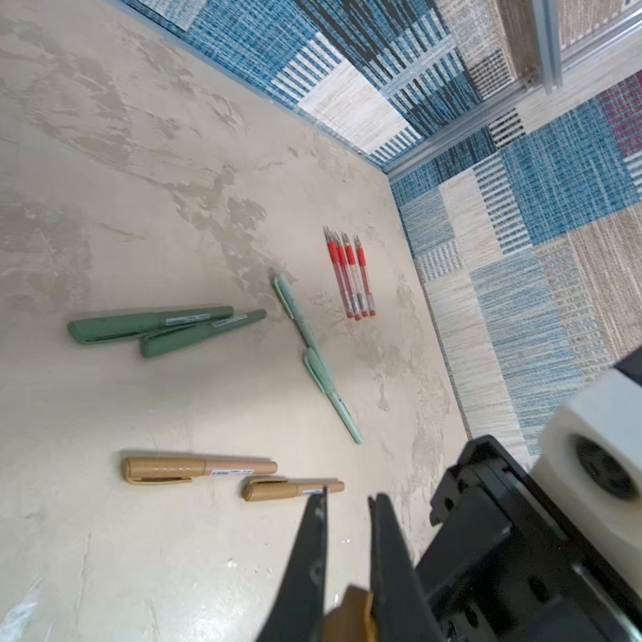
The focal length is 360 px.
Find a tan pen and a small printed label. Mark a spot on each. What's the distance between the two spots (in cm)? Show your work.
Tan pen: at (142, 469), depth: about 24.9 cm
Small printed label: at (191, 317), depth: about 31.5 cm
Offset in the image plane: about 9.7 cm
Depth offset = 31.5 - 24.9 = 6.6 cm
Distance = sqrt(offset in the image plane^2 + depth offset^2) = sqrt(9.7^2 + 6.6^2) = 11.7 cm
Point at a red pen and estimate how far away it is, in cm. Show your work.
Location: (369, 299)
Edges: (357, 237), (372, 315)
Span in the image = sqrt((372 - 357)^2 + (315 - 237)^2) = 79 px
Actual span: about 13.8 cm
Distance = focal length * actual span / span in the image = 360 * 13.8 / 79 = 62.9 cm
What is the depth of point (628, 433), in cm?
9.0
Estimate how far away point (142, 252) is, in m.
0.309
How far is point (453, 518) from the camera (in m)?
0.143
